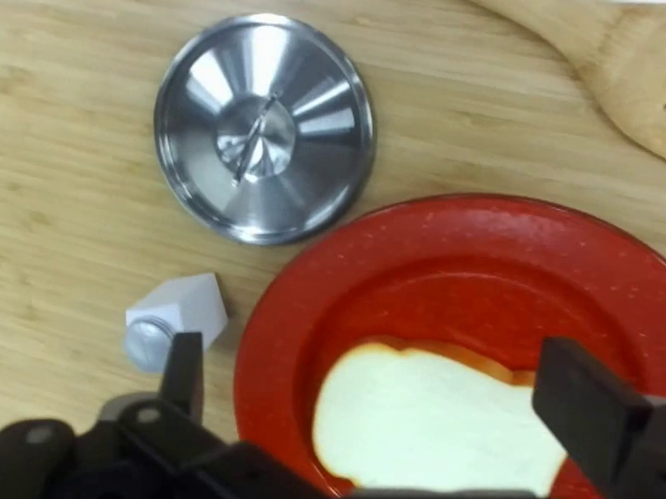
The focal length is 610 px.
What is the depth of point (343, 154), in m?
0.33
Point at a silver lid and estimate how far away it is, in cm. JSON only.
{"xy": [149, 333], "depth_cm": 33.2}
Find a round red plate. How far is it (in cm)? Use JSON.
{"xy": [481, 272], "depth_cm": 32.7}
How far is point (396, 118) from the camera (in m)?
0.32
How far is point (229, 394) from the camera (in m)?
0.41
